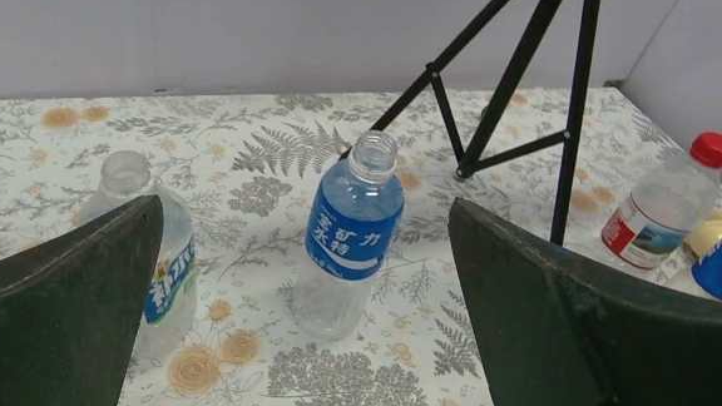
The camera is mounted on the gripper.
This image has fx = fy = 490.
The bottle seen at 359,206 — depth?
32.5 centimeters
the bottle seen at 359,206, width
6.0 centimeters
